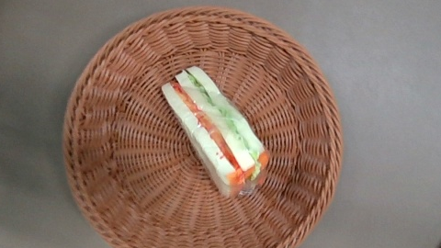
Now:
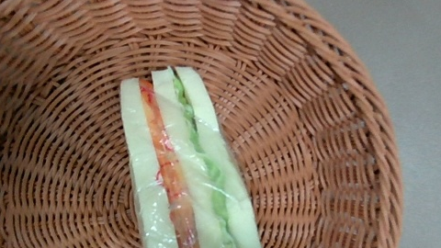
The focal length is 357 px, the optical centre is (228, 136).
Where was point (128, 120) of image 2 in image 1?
[173, 105]
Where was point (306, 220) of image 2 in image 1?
[291, 128]
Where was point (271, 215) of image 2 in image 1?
[269, 131]
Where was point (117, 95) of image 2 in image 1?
[161, 96]
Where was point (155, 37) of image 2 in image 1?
[169, 56]
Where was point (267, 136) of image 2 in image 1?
[251, 87]
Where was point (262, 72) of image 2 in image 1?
[234, 53]
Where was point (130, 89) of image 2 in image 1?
[168, 89]
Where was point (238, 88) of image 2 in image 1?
[224, 67]
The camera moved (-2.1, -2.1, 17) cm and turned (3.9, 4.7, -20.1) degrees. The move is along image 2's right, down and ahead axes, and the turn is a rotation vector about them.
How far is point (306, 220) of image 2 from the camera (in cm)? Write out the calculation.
Match in image 1: (291, 128)
Lens distortion: small
Corrected for the turn = (291, 128) rotated by (-3.9, -4.7, 20.1) degrees = (257, 169)
Shift in y = 169 - 220 = -51 px
Pixels from centre = 169 - 136 = 33 px
Depth = (focal length × move down - pixels from centre × move ahead) / shift = (357 × (-2.1) - 33 × 17) / (-51) = (-749.7 - 561) / (-51) = -1310.7 / (-51) = 25.7 cm
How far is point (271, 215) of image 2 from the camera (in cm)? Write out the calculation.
Match in image 1: (269, 131)
Lens distortion: small
Corrected for the turn = (269, 131) rotated by (-3.9, -4.7, 20.1) degrees = (235, 164)
Shift in y = 164 - 215 = -51 px
Pixels from centre = 164 - 136 = 28 px
Depth = (focal length × move down - pixels from centre × move ahead) / shift = (357 × (-2.1) - 28 × 17) / (-51) = (-749.7 - 476) / (-51) = -1225.7 / (-51) = 24.0 cm
